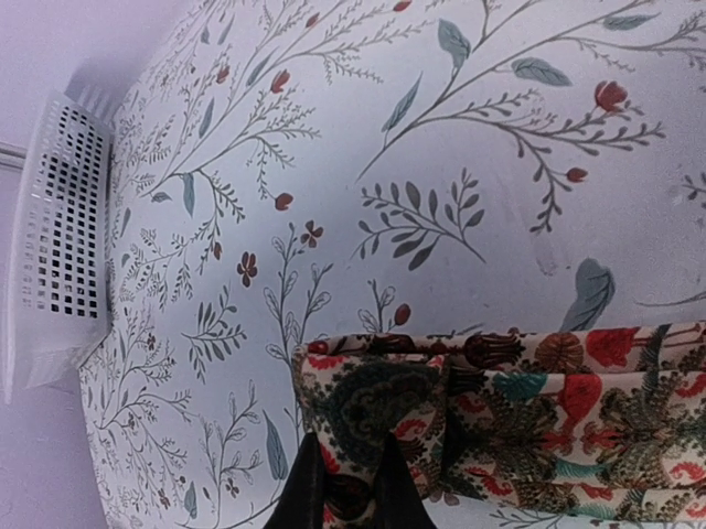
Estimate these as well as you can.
<question>What's the depth of the spot at (520, 245) in this frame?</question>
<answer>4.3 in</answer>
<question>what is distance of the spot at (54, 78) to the camera</question>
<answer>13.9 in</answer>
<question>i need the depth for the spot at (338, 331)</question>
<answer>5.8 in</answer>
<question>Depth of the spot at (528, 403) from the viewer?</question>
<answer>3.7 in</answer>
<question>Depth to the spot at (554, 472), please.</question>
<answer>3.3 in</answer>
<question>Would you say the spot at (574, 152) sits under 3 in away from the camera?</question>
<answer>no</answer>
<question>please estimate depth for the spot at (296, 488)</question>
<answer>2.6 in</answer>
